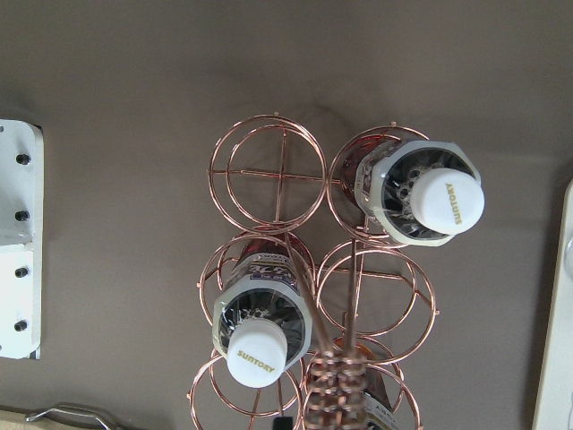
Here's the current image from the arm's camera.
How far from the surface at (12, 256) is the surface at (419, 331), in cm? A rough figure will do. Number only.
43

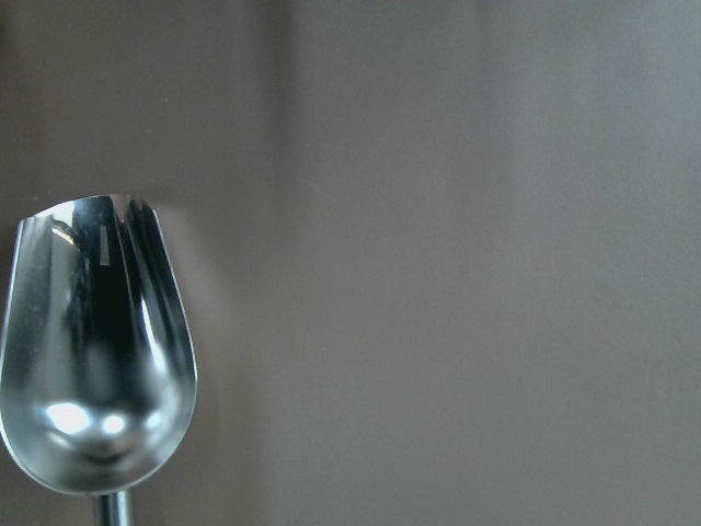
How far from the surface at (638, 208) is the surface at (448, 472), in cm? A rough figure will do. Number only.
18

